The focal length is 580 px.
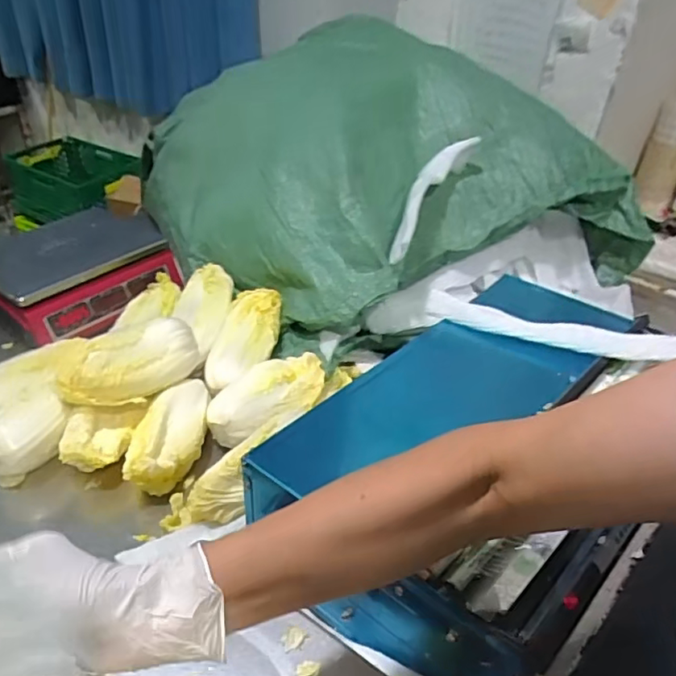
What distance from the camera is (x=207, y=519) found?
0.616 metres

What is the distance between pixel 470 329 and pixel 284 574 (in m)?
0.459

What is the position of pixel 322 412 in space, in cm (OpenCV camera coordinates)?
(-1.7, 7.7, 57.1)

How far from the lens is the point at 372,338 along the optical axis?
0.905 meters

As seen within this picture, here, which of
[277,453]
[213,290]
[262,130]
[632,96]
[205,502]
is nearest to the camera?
[277,453]

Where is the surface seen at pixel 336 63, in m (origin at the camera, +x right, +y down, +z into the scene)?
(-0.012, -0.448, 1.088)

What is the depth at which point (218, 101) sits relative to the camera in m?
1.094

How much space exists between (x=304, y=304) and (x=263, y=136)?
327 millimetres

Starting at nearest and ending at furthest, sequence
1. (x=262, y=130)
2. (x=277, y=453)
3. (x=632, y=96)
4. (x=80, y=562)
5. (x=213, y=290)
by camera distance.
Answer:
(x=80, y=562) → (x=277, y=453) → (x=213, y=290) → (x=262, y=130) → (x=632, y=96)

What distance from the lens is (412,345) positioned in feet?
2.190

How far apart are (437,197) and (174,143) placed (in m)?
0.503

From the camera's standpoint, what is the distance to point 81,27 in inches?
87.35

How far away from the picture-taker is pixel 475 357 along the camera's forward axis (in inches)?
26.28

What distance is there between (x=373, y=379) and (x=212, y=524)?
24.1 centimetres

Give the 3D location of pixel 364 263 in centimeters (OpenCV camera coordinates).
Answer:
(3.3, -9.8, 87.4)

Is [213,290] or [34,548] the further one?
[213,290]

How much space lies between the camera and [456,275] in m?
0.975

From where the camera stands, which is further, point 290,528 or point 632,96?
point 632,96

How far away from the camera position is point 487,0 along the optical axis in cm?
117.5

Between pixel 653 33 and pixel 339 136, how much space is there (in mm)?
641

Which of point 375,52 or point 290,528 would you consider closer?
point 290,528

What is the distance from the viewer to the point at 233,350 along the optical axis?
0.853 meters

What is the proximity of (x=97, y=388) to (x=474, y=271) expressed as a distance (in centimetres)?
60.9
